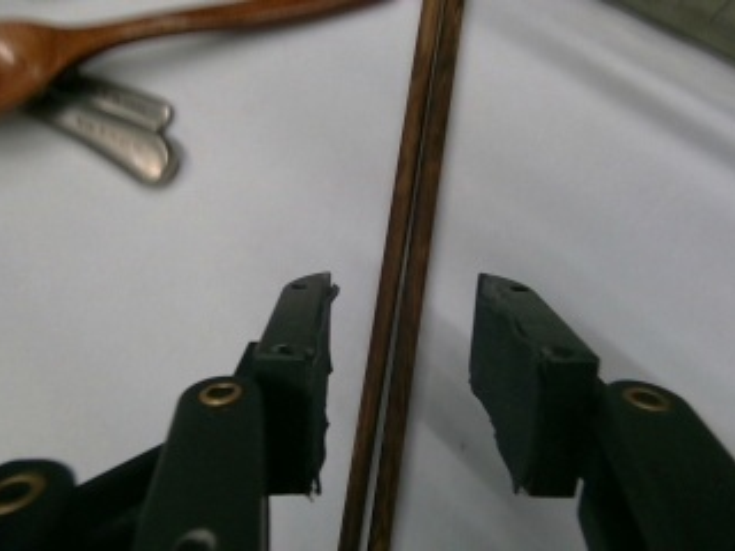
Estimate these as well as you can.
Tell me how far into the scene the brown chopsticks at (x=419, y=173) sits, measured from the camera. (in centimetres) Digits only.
16
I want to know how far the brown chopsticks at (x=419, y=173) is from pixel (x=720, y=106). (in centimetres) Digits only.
9
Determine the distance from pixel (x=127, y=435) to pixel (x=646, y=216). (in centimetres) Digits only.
16
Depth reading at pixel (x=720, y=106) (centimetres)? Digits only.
15
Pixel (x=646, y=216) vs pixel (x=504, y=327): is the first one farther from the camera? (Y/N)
Y.
